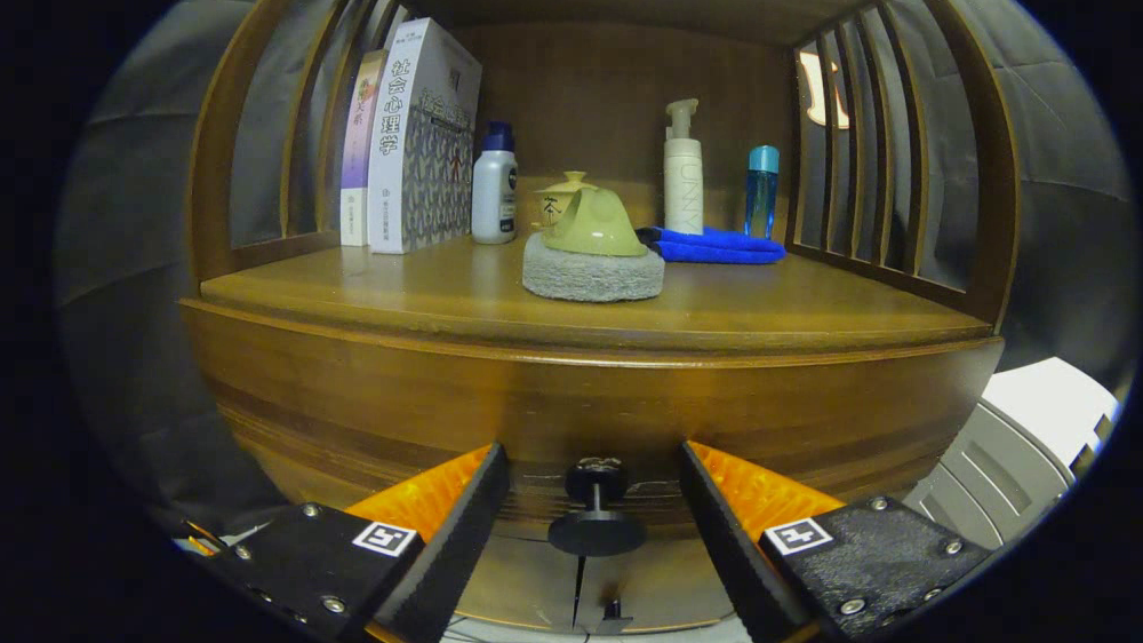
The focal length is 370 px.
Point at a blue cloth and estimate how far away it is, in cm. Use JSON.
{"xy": [716, 246], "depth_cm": 31.6}
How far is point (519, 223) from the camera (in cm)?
46.4
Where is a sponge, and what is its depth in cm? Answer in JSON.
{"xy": [564, 275], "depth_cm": 16.8}
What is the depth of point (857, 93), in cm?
26.3
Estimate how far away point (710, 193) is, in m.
0.46
